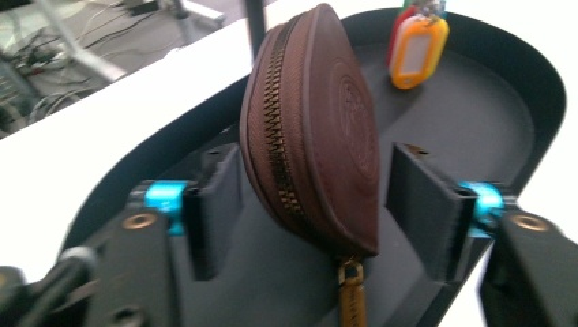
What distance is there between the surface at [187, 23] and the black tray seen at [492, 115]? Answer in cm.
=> 102.3 centimetres
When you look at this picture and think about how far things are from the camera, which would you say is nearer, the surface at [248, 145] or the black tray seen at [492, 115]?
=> The surface at [248, 145]
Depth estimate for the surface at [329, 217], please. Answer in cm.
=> 9.5 centimetres
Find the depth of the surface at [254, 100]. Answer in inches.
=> 3.2 inches
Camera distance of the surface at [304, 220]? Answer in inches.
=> 3.8 inches
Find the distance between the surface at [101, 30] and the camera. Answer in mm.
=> 1589 millimetres
